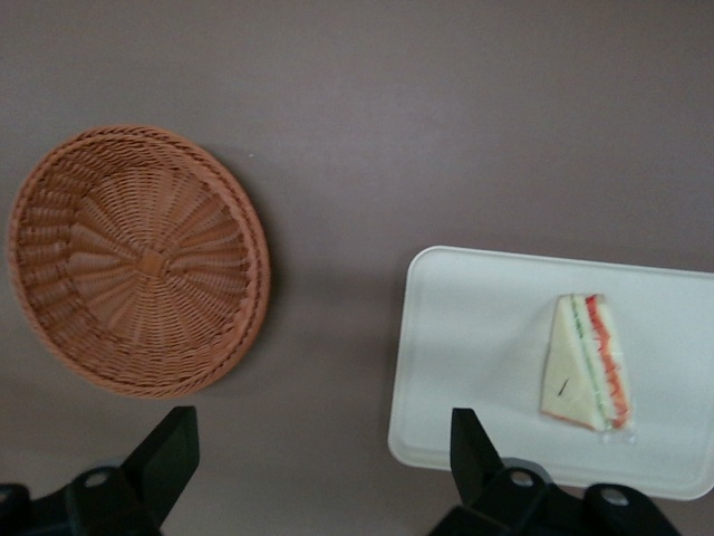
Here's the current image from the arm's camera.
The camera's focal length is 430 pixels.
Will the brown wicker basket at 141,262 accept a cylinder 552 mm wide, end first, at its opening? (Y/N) N
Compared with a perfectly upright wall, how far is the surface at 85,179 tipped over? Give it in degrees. 32°
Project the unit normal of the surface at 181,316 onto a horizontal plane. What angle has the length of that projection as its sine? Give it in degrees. 3°
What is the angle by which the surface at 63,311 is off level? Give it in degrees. 57°
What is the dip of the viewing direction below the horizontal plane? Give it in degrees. 80°
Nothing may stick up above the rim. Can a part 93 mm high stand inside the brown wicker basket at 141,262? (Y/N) N
